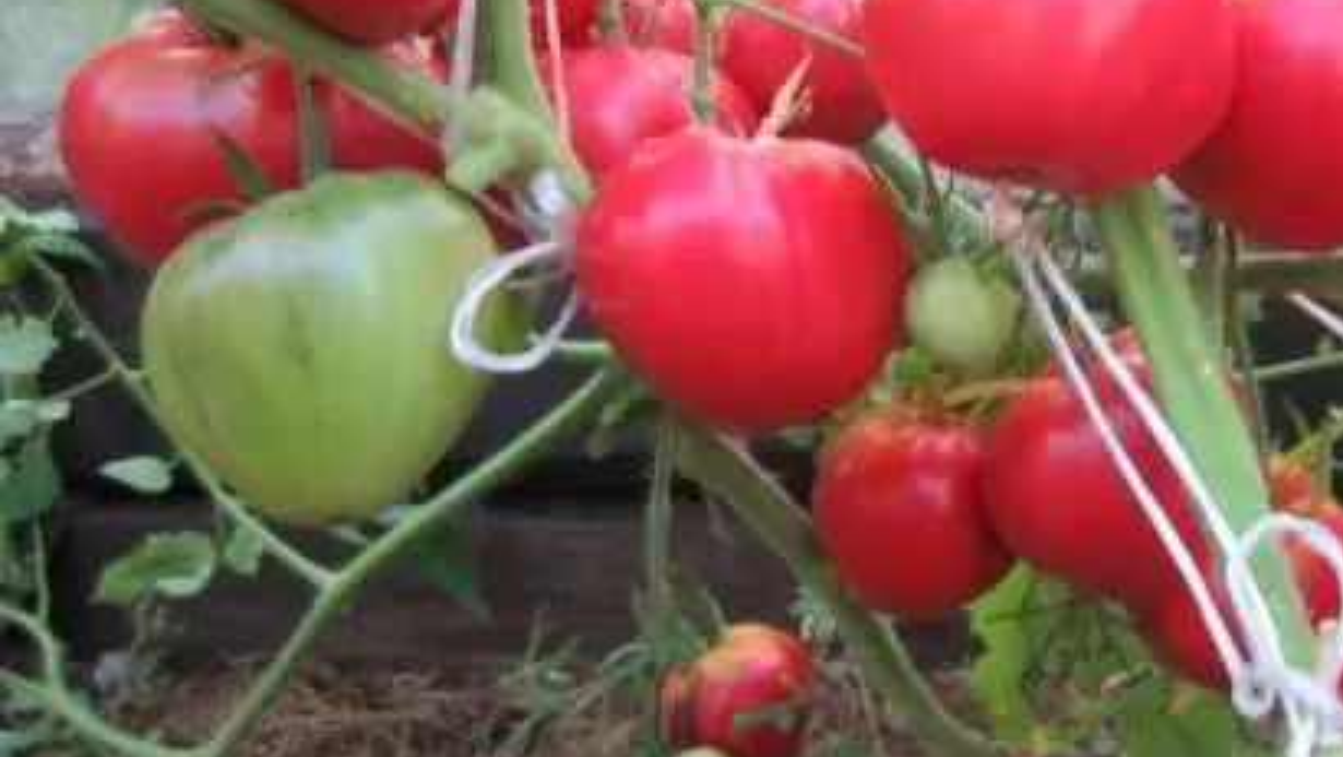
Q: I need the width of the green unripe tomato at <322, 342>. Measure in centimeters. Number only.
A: 8.3
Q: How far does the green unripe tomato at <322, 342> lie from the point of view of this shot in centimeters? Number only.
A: 65.0
